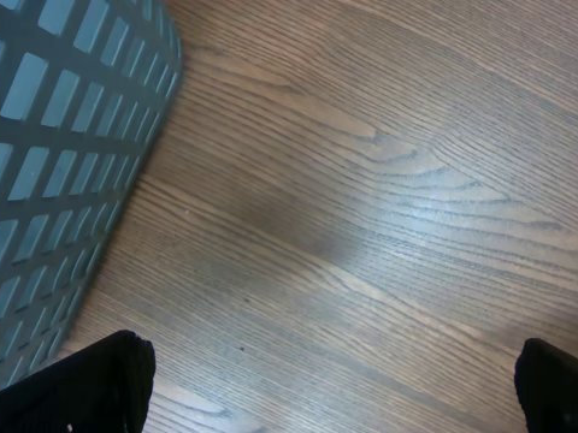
**would 40 mm of forward travel leave the gripper short of the grey plastic lattice basket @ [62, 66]**
yep

**What's the left-right and up-down distance between where the gripper is pointing and the grey plastic lattice basket (mm)? Reply in plain English.**
115 mm to the left and 57 mm up.

